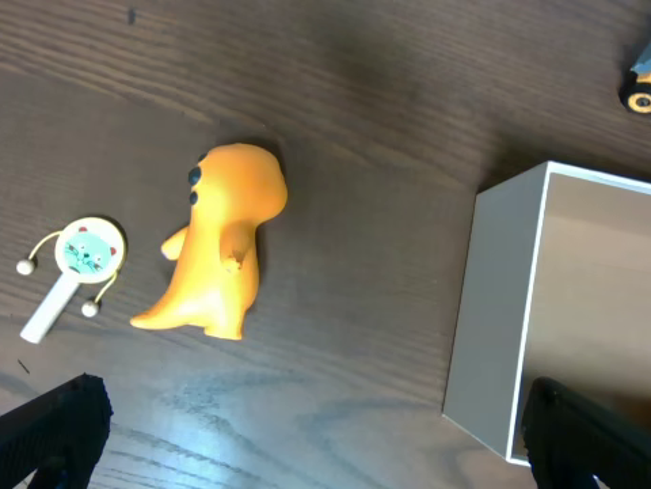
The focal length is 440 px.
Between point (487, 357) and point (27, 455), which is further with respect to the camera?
point (487, 357)

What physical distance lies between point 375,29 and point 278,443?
13.96 inches

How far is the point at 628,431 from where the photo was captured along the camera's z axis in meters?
0.07

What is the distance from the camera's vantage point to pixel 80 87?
1.144 ft

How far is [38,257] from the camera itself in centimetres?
33.1

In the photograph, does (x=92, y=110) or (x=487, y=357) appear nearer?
(x=487, y=357)

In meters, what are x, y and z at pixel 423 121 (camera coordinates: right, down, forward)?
(0.084, -0.106, 0.382)

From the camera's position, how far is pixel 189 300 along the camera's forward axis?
11.23 inches

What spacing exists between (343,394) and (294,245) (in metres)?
0.12

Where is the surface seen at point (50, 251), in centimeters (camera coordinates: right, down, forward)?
(-21.3, 0.6, 33.2)

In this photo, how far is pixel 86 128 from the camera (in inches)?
13.61

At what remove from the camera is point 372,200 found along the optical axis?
1.211ft

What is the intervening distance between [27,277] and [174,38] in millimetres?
225

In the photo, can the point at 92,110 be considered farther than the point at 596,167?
No

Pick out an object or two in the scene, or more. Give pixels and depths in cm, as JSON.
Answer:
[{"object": "yellow dinosaur", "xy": [217, 251], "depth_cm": 28.6}, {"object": "small white rattle toy", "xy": [73, 266], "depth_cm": 32.4}]

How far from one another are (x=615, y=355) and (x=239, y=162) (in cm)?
34.9

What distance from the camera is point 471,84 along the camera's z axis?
15.42 inches

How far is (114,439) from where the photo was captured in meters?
0.33
